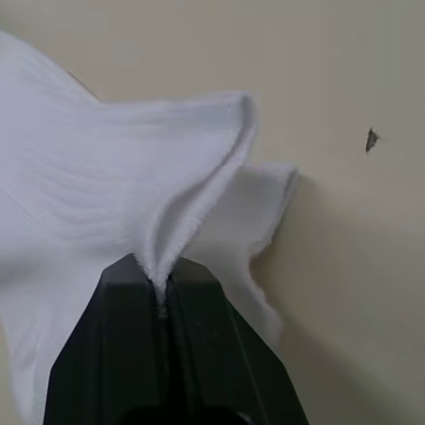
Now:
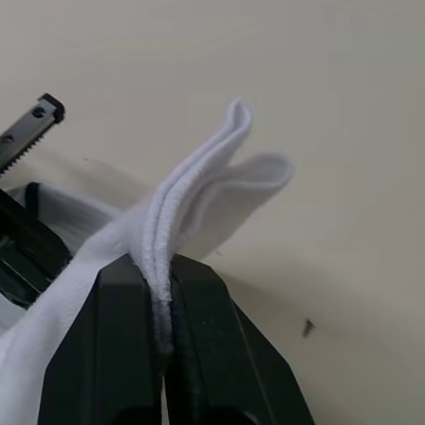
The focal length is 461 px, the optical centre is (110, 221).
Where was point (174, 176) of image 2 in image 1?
moved
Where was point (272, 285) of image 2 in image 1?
[324, 97]
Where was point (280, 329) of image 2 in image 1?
[336, 146]
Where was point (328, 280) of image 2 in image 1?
[396, 82]
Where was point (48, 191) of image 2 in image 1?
moved
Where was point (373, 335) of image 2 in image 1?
out of view
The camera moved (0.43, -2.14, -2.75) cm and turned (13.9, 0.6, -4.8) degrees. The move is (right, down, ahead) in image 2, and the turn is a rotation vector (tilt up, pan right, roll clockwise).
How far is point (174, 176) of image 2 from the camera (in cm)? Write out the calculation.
Match in image 1: it moved, so can't triangulate
Estimated depth ≈ 9.2 cm
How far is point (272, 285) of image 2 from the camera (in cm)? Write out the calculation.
Match in image 1: (324, 97)
Lens distortion: small
Without the rotation = (324, 97) rotated by (-13.9, -0.6, 4.8) degrees = (317, 229)
Shift in y = 229 - 285 = -56 px
Pixels from centre = 229 - 221 = 8 px
Depth = (focal length · move down - pixels from centre · move ahead) / shift = (461 · (-2.14) - 8 · (-2.75)) / (-56) = (-986.54 - (-22)) / (-56) = -964.54 / (-56) = 17.2 cm
